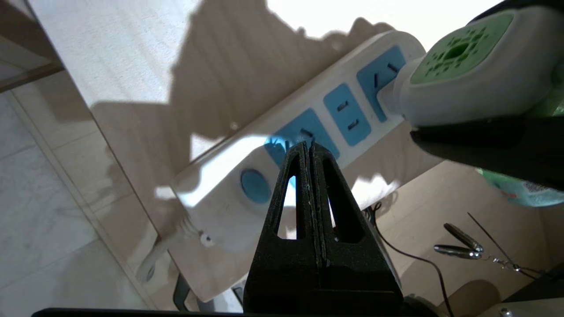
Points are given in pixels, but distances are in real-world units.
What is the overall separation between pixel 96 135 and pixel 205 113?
772 mm

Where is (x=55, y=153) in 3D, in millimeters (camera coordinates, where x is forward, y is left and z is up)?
(767, 615, 24)

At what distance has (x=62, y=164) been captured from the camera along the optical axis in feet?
2.546

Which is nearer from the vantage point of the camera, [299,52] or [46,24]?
[46,24]

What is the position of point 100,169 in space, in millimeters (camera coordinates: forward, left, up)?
(808, 519, -18)

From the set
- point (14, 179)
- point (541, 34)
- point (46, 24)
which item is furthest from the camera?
point (14, 179)

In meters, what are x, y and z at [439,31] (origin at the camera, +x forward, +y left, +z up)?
(0.250, -0.138, 0.115)

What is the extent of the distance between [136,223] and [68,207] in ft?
0.596

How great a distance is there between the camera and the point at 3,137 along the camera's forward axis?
2.376 feet

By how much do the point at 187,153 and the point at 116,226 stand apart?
808 mm

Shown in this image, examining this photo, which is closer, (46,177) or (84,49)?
(84,49)

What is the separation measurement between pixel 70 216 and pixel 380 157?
0.901 metres

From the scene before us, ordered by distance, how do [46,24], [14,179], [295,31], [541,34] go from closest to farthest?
1. [541,34]
2. [46,24]
3. [295,31]
4. [14,179]

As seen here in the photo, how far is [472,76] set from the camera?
3.96 inches

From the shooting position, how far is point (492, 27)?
0.101 meters

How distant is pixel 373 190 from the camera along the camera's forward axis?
0.742 ft

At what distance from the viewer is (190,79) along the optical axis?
18.5 cm

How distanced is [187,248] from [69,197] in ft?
2.655

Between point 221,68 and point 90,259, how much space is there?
0.896 meters

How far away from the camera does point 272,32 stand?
0.667ft

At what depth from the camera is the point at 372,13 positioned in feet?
0.757

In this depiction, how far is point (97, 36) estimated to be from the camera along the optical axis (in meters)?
0.162

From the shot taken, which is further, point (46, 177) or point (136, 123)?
point (46, 177)
